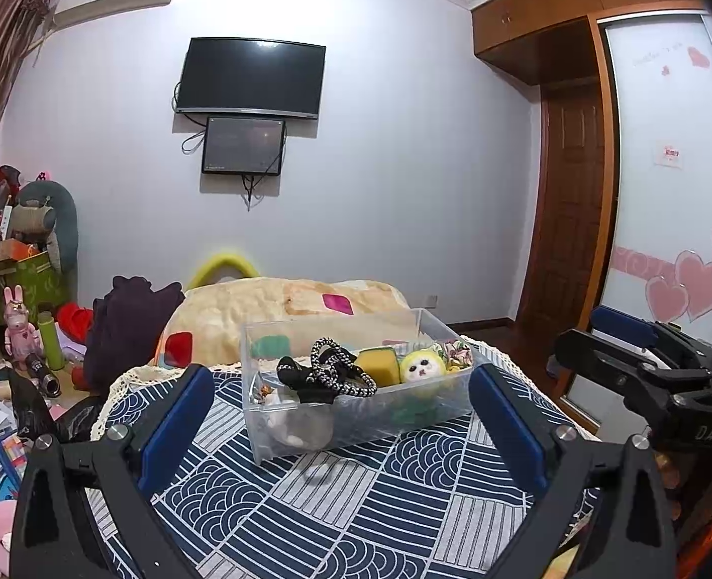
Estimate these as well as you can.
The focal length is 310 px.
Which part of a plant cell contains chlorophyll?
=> The chloroplast
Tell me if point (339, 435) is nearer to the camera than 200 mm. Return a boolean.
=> false
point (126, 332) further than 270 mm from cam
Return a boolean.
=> true
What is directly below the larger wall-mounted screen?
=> A smaller screen
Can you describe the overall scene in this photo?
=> A room with pale walls is seen from between dark gripper fingers with blue pads, facing a table with a navy and white patterned cloth. A clear plastic bin of assorted small items sits on the table, with a cream-coloured blanket behind it. Two dark screens hang on the wall, clutter is piled on the left, and a white sliding door with pink hearts is on the right.
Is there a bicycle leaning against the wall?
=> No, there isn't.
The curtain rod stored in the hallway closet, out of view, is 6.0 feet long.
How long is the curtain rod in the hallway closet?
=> The curtain rod is 6.0 feet long.
